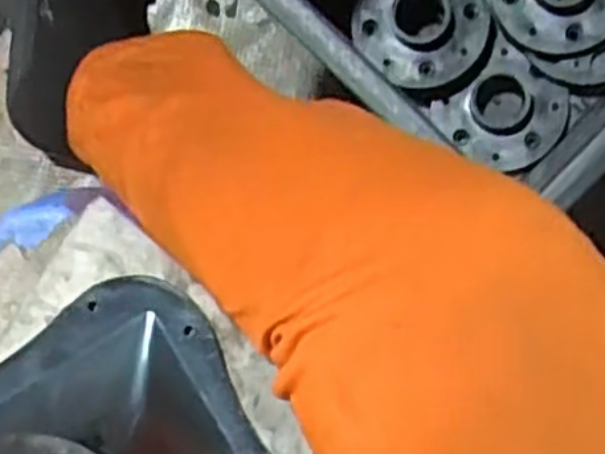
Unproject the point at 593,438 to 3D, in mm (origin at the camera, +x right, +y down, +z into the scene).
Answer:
(96, 70, 296)

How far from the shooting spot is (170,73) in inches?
21.37

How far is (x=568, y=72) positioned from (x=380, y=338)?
1.285ft

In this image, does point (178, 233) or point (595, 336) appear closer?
point (595, 336)

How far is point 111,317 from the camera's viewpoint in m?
0.437

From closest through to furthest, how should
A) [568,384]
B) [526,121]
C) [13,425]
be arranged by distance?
[568,384], [13,425], [526,121]

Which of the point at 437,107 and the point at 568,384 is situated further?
the point at 437,107

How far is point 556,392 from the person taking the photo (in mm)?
303

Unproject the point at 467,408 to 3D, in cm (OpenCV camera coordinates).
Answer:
(5.7, 6.3, 31.1)

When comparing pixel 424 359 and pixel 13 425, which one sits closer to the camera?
pixel 424 359

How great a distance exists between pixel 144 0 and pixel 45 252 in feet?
1.069

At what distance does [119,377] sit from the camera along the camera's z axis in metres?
0.428

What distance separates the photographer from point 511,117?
0.662 meters

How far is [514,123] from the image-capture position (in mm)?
660

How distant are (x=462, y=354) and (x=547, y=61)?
0.395 meters

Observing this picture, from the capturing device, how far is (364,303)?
33.8 centimetres

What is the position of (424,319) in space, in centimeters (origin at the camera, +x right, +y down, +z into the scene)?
(4.4, 3.3, 32.6)

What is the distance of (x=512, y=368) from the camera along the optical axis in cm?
31.0

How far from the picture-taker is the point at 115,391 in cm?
42.6

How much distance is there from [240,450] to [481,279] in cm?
15.7

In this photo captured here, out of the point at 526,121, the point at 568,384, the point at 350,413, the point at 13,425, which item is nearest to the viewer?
the point at 568,384

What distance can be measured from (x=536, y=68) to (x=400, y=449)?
16.35 inches

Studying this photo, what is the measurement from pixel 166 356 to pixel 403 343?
145 millimetres
